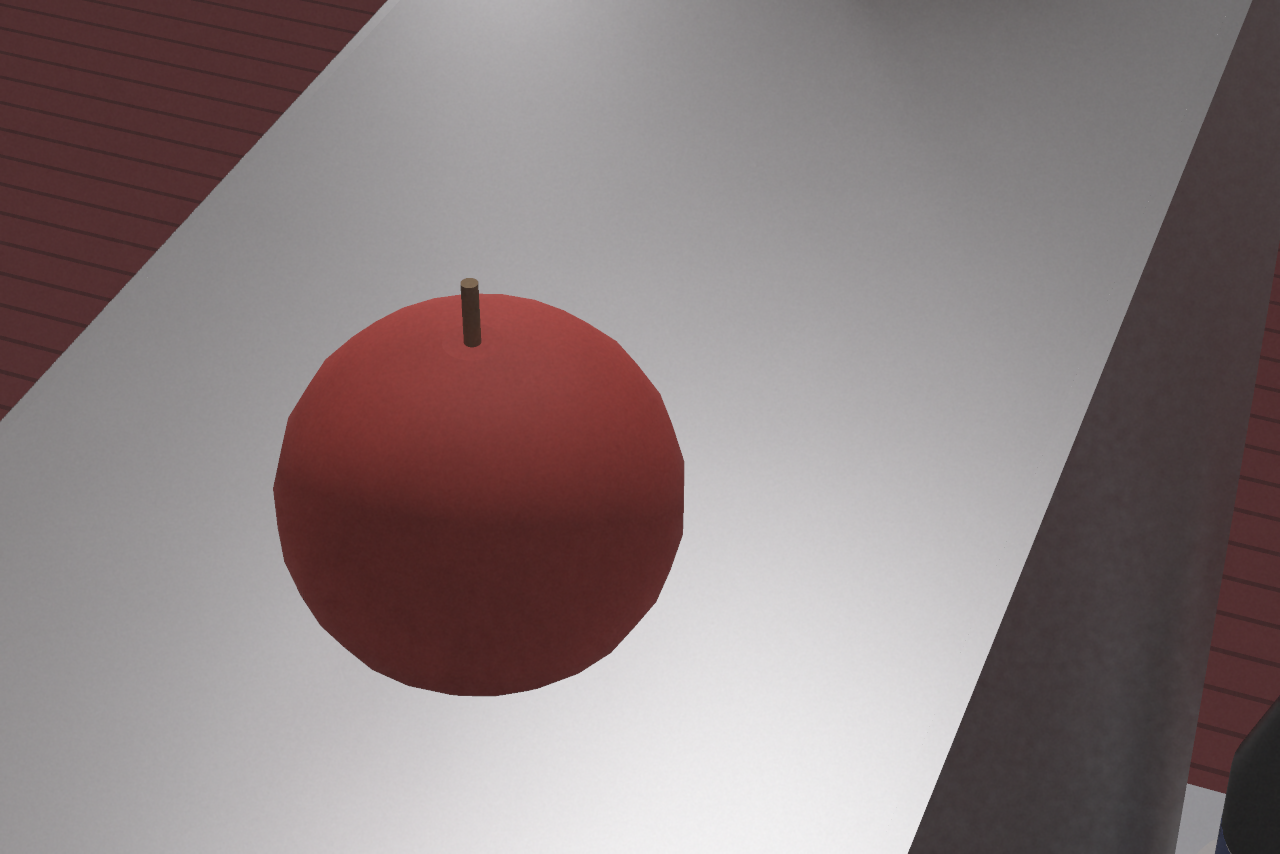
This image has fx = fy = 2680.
I'd like the distance from the camera to pixel (1186, 808). (in inches) Reply in plain English.
Its depth is about 39.9 inches.
I'd like the distance from the camera to pixel (1125, 93). (in inches) Reply in plain English.
Its depth is about 21.1 inches.
I'd like the distance from the camera to pixel (749, 780). (in inches) Reply in plain English.
Its depth is about 15.2 inches.
I'd like the distance from the camera to pixel (68, 746). (in inches) Reply in plain English.
Its depth is about 15.4 inches.
I'd like the distance from the camera to pixel (1040, 206). (in inches) Reply in plain English.
Its depth is about 19.8 inches.
I'd like the distance from the camera to pixel (723, 630). (in inches) Reply in plain English.
Its depth is about 16.2 inches.
Tell me the distance from the viewpoint to pixel (1276, 811). (in inches) Reply in plain English.
Maybe 32.1 inches.
